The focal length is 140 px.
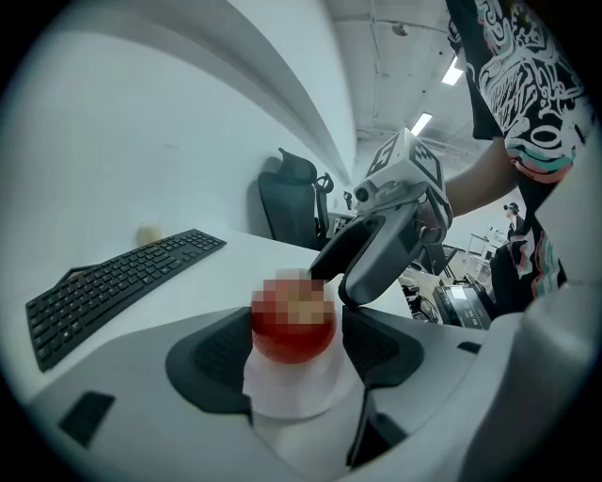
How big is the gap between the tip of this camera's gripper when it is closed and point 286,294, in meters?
0.028

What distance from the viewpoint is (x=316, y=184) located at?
3.725 feet

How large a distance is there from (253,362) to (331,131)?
1500 mm

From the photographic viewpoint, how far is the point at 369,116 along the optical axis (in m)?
2.535

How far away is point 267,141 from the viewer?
64.4 centimetres

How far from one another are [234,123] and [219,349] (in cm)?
67.9

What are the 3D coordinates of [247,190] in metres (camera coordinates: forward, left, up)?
(0.615, 0.246, 0.226)

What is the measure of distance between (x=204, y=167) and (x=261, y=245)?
1.097 feet

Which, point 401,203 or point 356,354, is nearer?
point 356,354

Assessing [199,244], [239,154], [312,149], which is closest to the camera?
[199,244]

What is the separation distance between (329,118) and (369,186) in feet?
4.165

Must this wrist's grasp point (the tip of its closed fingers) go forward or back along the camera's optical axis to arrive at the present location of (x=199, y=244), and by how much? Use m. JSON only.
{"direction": "forward", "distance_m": 0.209}

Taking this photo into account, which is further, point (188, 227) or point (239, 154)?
point (239, 154)

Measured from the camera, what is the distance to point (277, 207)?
0.710 metres

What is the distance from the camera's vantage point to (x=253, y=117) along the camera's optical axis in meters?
0.509

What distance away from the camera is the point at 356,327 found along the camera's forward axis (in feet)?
0.230

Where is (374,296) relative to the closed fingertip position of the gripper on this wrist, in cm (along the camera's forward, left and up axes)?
(-2.6, -4.0, 1.6)

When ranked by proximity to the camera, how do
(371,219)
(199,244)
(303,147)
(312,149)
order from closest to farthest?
(371,219)
(199,244)
(303,147)
(312,149)

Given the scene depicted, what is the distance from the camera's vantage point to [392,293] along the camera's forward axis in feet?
0.814

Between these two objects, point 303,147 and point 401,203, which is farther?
point 303,147

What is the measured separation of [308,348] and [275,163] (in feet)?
2.808

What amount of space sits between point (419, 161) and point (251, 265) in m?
0.335

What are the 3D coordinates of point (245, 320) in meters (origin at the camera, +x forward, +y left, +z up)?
(0.080, 0.035, -0.052)

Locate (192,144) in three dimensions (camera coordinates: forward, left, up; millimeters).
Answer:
(331, 340, 297)

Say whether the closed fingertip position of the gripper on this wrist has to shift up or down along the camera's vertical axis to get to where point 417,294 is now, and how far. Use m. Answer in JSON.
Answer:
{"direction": "down", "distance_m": 0.510}

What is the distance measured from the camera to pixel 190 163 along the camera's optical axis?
1.139ft

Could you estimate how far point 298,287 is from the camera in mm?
100
